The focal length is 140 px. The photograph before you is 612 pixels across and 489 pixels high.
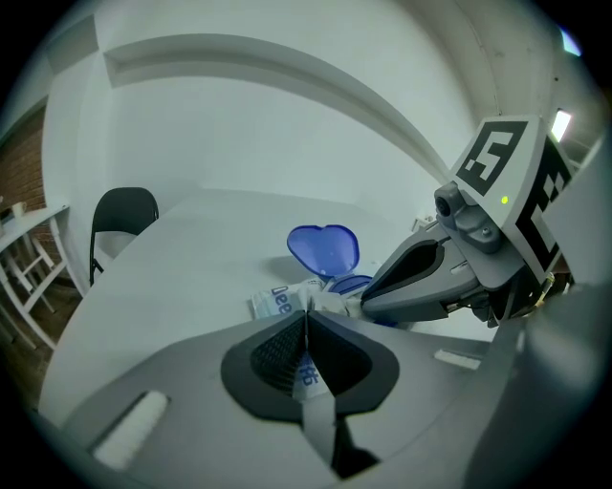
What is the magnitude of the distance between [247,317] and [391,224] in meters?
0.790

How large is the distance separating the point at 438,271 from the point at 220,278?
21.4 centimetres

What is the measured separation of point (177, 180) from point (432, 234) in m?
0.895

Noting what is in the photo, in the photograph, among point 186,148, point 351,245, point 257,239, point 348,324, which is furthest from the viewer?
point 186,148

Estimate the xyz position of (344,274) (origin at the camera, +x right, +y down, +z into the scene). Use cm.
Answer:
(4.6, 4.0, 16.4)

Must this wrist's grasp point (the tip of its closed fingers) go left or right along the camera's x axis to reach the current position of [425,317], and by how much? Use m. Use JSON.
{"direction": "right", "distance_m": 0.079}

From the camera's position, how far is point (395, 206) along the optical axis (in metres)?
1.211

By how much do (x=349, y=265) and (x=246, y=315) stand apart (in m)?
0.129

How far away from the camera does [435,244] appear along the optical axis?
0.099 metres

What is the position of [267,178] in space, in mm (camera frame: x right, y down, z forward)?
(-200, -332, 710)

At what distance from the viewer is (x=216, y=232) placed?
25.6 centimetres

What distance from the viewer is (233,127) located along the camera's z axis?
0.527 meters

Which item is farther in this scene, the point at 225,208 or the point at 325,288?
the point at 225,208

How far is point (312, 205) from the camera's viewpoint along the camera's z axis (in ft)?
2.145

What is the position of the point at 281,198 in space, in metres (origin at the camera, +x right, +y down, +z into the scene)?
(-0.116, -0.210, 0.681)

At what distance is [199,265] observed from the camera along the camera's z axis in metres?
0.168

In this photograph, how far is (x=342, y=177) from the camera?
2.850 feet

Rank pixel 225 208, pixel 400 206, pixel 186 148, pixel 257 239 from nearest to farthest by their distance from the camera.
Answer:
pixel 257 239 → pixel 225 208 → pixel 186 148 → pixel 400 206

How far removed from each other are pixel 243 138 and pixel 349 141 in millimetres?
611

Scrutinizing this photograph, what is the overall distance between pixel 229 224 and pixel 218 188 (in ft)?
1.601

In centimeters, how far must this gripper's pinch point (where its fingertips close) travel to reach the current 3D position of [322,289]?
3.7

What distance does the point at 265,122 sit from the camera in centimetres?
56.9

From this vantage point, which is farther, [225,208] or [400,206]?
[400,206]

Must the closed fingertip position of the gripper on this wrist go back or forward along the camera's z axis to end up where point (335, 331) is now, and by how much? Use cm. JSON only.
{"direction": "back", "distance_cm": 3.7}

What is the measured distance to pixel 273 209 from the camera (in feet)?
1.539

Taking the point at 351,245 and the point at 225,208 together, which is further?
the point at 225,208

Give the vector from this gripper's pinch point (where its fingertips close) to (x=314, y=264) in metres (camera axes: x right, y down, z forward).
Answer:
(0.002, -0.028, 0.050)
